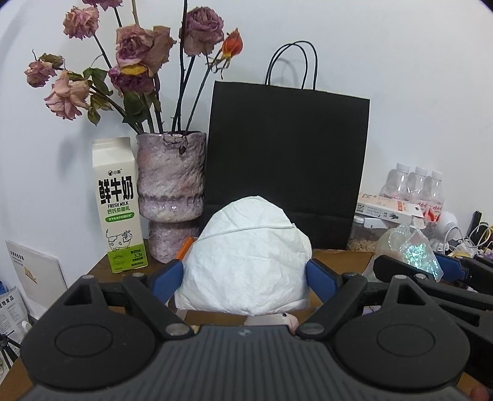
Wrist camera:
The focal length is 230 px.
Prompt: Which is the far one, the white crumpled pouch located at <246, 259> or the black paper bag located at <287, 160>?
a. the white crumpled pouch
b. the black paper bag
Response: b.

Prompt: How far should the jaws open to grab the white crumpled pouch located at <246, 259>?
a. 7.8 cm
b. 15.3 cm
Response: a.

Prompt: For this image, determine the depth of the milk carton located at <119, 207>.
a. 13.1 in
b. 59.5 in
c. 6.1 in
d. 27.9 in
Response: a.

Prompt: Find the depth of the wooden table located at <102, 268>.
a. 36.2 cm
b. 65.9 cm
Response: a.

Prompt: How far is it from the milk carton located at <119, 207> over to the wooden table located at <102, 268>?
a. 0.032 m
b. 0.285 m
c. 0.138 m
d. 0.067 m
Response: c.

